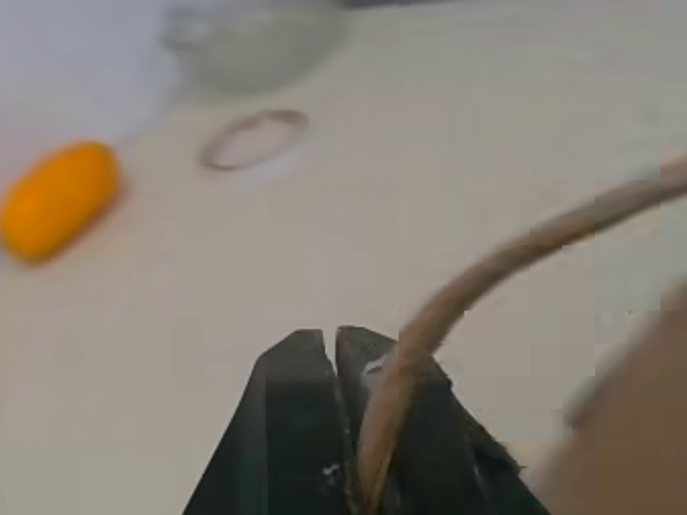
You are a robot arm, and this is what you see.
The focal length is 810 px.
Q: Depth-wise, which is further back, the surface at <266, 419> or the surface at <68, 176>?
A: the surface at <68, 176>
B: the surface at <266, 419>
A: A
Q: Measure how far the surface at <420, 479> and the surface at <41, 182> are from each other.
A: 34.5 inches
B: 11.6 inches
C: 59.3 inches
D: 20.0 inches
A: D
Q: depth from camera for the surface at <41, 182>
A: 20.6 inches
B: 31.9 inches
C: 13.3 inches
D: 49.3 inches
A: A
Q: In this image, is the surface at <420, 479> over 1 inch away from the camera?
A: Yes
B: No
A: A
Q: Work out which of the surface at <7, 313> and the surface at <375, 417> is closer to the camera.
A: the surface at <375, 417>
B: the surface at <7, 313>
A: A
